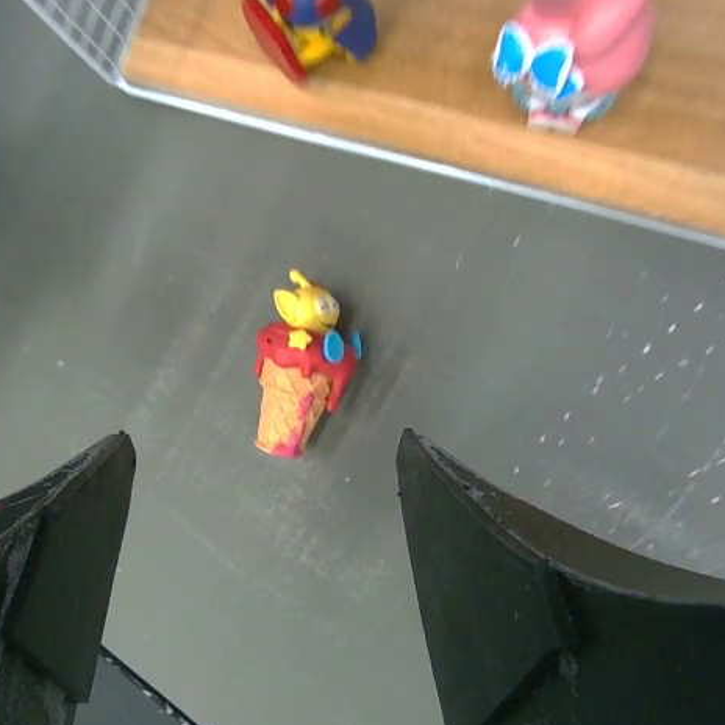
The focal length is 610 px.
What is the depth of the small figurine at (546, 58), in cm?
18.6
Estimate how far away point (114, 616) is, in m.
0.289
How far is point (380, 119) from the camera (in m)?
0.256
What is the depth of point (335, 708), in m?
0.256
